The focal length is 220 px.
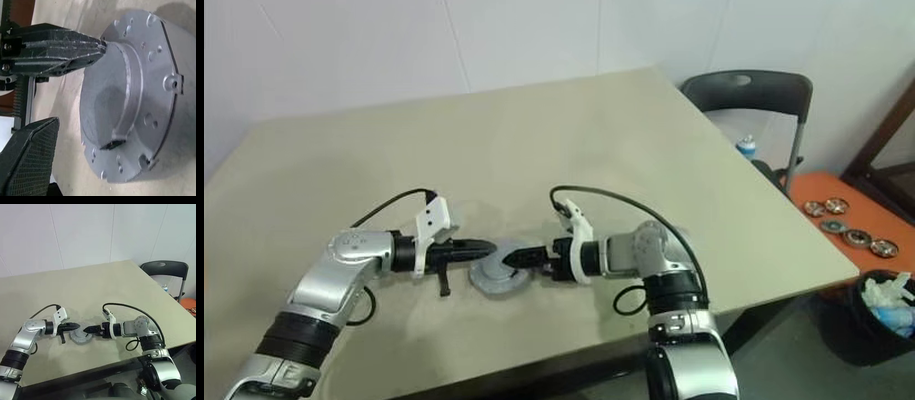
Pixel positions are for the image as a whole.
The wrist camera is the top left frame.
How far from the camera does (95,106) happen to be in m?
0.126

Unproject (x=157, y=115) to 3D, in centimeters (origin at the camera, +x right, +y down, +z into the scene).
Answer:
(2.3, 0.7, 8.2)

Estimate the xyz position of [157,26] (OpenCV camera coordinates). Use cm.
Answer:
(2.7, -3.3, 9.8)

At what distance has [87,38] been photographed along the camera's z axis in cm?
12.1

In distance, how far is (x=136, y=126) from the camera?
95mm

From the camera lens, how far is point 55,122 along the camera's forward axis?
0.316ft

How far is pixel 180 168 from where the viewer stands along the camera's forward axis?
9.6 cm

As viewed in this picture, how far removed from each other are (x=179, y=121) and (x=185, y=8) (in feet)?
0.254

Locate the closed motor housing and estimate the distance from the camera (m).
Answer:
[187, 81], 0.082 m

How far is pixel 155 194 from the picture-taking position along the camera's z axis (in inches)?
4.94

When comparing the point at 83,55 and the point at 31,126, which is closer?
the point at 31,126

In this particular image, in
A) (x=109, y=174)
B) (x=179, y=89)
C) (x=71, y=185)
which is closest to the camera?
(x=179, y=89)

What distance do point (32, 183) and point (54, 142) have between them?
0.024m

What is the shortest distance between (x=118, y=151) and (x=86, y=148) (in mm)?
36

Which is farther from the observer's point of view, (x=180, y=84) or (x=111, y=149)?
(x=111, y=149)

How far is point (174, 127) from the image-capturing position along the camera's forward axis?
0.080 m

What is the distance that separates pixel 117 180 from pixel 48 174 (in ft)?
0.115

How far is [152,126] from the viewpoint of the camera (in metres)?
0.084
